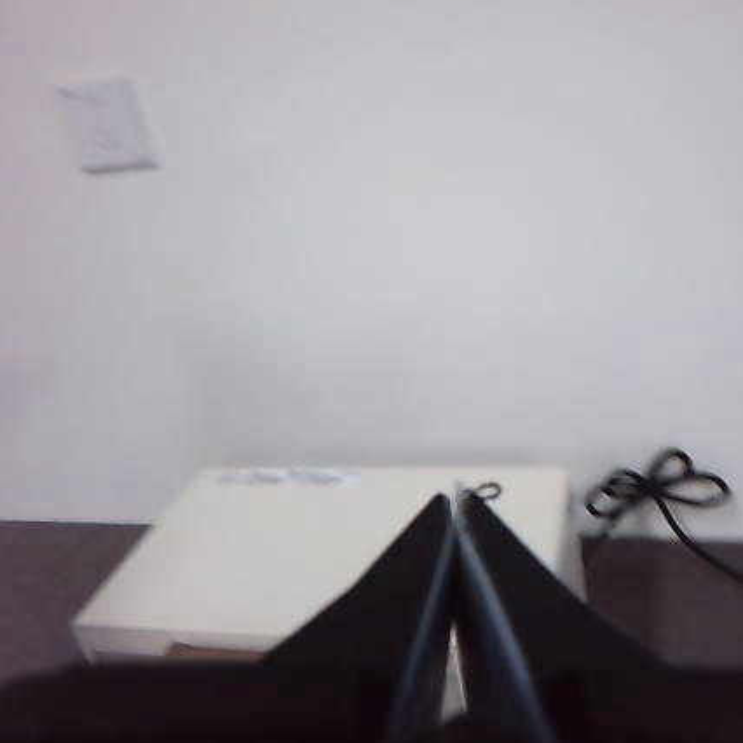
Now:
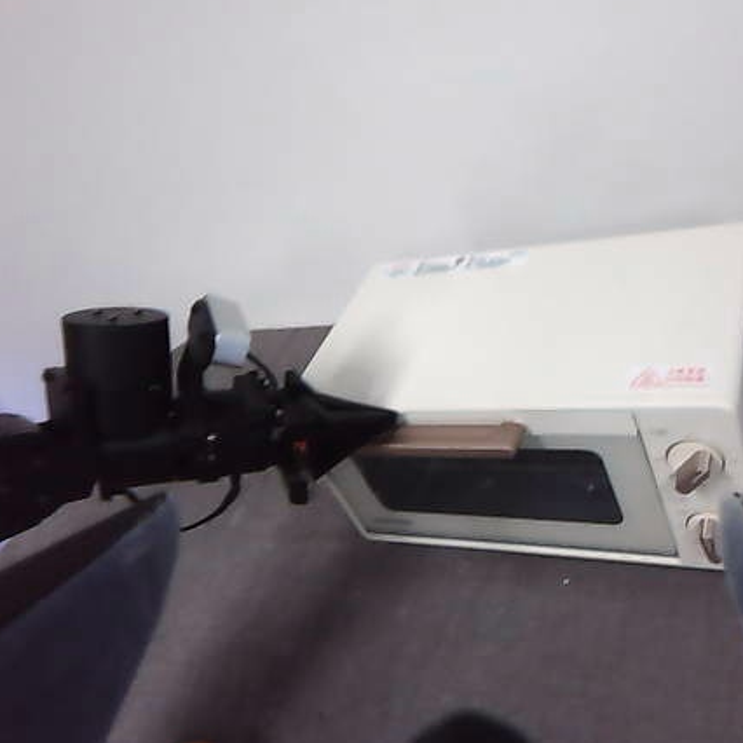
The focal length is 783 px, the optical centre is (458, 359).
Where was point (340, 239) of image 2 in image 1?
[168, 437]
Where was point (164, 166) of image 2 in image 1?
out of view
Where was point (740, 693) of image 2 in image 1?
out of view
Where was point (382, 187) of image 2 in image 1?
[221, 391]
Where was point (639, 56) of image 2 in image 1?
[475, 310]
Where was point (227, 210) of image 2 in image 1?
[48, 394]
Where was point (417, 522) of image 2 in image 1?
out of view
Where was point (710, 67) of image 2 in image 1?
[535, 328]
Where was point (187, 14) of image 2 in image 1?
[50, 206]
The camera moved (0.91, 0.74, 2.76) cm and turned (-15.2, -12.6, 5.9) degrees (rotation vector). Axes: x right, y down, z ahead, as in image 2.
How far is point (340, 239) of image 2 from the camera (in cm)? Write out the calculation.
Match in image 1: (168, 437)
Lens distortion: small
Corrected for the turn = (168, 437) rotated by (15.2, 12.6, -5.9) degrees = (350, 248)
Shift in x = 350 - 340 = 10 px
Pixels from centre = 350 - 458 = -108 px
Depth = (focal length * move right - pixels from centre * move ahead) / shift = (783 * 0.91 - (-108) * 2.76) / 10 = (712.53 - (-298.08)) / 10 = 1010.61 / 10 = 101.1 cm
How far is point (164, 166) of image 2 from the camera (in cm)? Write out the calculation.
Match in image 1: out of view, so can't triangulate
Depth ≈ 102.5 cm
